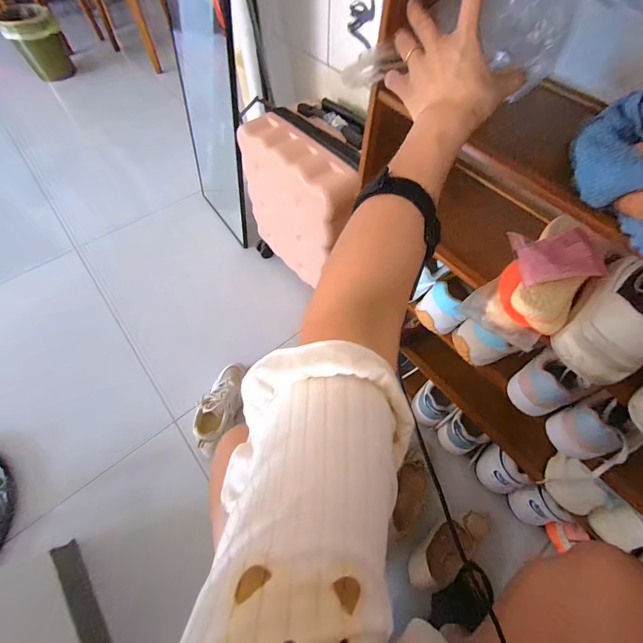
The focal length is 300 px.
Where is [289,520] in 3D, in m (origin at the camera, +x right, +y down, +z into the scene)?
(-0.012, 0.077, 0.115)

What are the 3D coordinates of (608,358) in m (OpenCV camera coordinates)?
(0.323, 0.041, 0.333)

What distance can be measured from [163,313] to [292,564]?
148.1 centimetres

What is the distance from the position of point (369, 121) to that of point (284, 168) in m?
0.298

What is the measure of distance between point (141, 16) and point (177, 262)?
1.310 metres

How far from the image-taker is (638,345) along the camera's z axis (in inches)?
12.22

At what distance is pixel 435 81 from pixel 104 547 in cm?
104.0

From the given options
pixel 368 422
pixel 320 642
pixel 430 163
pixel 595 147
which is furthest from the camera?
pixel 595 147

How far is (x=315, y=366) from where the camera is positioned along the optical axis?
15.8cm

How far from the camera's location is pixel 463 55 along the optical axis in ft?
0.886

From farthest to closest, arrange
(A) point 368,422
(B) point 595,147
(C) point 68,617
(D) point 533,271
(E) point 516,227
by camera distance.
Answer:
(C) point 68,617
(E) point 516,227
(D) point 533,271
(B) point 595,147
(A) point 368,422

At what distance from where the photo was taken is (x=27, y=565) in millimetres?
597

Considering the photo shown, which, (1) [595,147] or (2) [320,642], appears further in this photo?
(1) [595,147]

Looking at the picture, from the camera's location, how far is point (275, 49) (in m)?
0.925

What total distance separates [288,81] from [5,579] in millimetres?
1462

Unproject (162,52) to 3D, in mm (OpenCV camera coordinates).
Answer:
(-886, -1500, 1651)

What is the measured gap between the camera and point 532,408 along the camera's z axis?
1.556 feet

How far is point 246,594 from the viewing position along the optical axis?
3.92 inches

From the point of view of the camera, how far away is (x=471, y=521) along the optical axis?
0.682m

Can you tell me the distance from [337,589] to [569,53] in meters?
0.758

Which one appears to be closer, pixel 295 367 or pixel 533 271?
pixel 295 367

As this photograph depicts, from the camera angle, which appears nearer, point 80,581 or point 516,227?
point 516,227

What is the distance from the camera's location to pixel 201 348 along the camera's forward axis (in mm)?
1447
